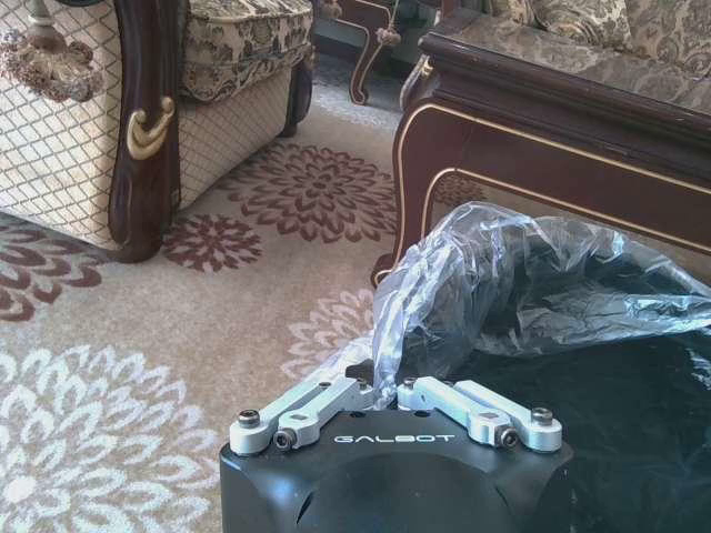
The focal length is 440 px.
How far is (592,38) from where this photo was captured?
69.07 inches

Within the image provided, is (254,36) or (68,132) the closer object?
(68,132)

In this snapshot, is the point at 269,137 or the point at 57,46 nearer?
the point at 57,46

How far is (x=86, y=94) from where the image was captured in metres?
0.50

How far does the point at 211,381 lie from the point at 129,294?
245mm

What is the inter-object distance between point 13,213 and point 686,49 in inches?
100.47

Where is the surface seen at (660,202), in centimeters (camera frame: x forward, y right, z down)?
(71.9, 50.4, -11.6)

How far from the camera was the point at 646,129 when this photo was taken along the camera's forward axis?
2.135ft

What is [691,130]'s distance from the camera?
24.65 inches

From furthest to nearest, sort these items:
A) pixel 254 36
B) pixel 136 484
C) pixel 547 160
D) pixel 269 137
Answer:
1. pixel 269 137
2. pixel 254 36
3. pixel 547 160
4. pixel 136 484

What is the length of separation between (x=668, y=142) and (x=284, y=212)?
0.80m

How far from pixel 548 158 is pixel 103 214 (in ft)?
2.44

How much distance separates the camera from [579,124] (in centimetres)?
68.0

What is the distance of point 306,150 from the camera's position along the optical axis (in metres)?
1.45

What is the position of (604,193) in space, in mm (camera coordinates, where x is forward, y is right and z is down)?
(733, 418, -133)

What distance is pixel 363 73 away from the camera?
75.13 inches

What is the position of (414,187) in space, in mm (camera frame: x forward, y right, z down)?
(810, 107, -158)

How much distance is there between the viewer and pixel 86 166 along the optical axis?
688 mm

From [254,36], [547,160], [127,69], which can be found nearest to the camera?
[127,69]

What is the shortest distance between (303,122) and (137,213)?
1003 mm

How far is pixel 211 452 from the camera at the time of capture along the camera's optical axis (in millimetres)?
592

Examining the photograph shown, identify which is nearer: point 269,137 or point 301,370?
point 301,370

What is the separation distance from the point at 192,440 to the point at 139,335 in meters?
0.22
